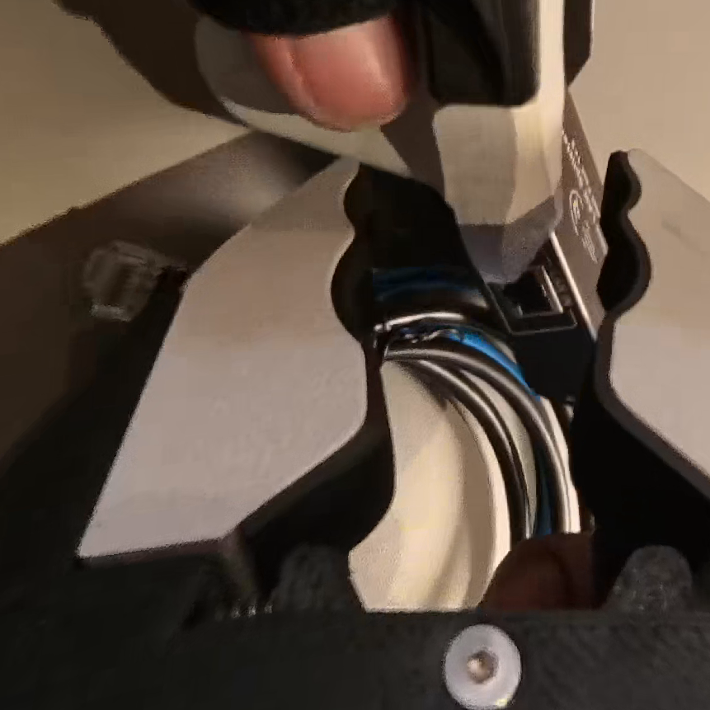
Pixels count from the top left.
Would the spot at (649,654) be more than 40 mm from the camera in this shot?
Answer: yes
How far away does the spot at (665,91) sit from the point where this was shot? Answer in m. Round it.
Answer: Roughly 0.20 m.
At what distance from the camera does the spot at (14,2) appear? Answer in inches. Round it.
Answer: 5 in, roughly.
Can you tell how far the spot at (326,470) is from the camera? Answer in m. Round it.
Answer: About 0.07 m from the camera.
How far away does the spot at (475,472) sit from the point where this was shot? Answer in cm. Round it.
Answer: Close to 19 cm.
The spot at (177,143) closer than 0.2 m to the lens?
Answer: yes
